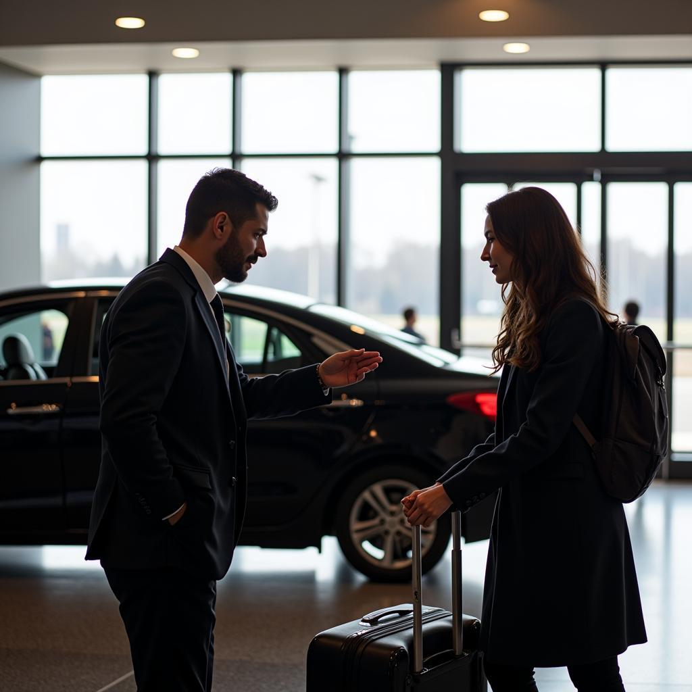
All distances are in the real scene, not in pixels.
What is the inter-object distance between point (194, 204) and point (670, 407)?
874 centimetres

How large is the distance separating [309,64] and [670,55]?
341 centimetres

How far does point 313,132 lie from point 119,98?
6.79 ft

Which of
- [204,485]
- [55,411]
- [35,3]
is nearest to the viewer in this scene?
[204,485]

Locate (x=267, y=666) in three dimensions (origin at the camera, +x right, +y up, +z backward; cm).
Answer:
(-32, -130, -435)

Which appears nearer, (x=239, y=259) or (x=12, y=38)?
(x=239, y=259)

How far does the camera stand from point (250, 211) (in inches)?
106

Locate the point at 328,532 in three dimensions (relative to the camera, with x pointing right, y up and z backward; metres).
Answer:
(-0.09, -1.01, -5.80)

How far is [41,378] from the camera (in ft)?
19.3

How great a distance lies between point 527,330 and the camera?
8.52 feet

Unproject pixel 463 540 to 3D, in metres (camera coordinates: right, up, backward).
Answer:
(0.62, -1.03, -5.68)

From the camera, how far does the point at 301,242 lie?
36.0ft

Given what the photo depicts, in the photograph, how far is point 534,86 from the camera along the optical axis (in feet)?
34.4

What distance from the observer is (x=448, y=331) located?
1062cm

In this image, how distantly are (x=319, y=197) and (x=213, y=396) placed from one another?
8.46 m

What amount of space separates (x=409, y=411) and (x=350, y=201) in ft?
17.8

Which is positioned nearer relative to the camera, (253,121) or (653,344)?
(653,344)

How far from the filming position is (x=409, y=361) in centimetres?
581

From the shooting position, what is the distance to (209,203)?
2.67m

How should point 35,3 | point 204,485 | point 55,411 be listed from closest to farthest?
point 204,485
point 55,411
point 35,3

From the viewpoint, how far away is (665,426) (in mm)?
2625

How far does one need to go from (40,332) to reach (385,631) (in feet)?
22.9
